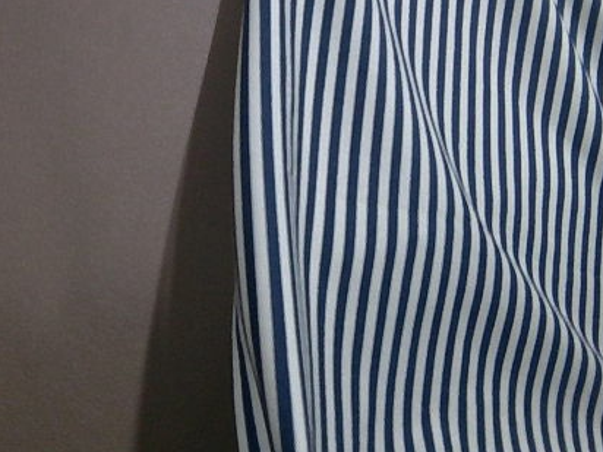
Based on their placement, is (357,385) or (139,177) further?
(357,385)

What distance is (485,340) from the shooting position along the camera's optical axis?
0.742 ft

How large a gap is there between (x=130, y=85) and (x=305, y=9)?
63mm

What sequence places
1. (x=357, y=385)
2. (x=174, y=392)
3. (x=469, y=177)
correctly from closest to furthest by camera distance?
(x=174, y=392), (x=357, y=385), (x=469, y=177)

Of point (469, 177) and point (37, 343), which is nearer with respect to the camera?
point (37, 343)

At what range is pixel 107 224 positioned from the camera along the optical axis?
0.175 m

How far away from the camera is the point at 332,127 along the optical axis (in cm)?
21.2

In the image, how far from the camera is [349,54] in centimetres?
21.6

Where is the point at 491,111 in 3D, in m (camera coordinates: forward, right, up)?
(0.243, 0.066, 0.040)

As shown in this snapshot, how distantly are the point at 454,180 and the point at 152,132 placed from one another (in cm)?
10.1

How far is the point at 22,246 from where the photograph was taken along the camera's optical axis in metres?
0.166

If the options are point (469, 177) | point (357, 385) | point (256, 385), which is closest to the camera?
point (256, 385)

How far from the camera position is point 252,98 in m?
0.182

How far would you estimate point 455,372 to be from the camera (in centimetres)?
22.2

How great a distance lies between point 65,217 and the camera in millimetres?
171

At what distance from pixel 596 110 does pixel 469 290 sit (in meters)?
0.093

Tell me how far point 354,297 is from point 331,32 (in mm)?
84

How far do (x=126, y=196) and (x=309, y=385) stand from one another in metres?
0.071

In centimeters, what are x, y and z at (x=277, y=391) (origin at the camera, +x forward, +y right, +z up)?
(15.5, -0.6, -3.7)

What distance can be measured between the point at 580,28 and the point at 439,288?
0.121 metres

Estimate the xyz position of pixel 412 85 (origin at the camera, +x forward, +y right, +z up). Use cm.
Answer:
(22.6, 3.6, 4.7)

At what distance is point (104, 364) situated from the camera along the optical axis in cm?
17.1

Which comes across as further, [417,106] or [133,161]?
[417,106]
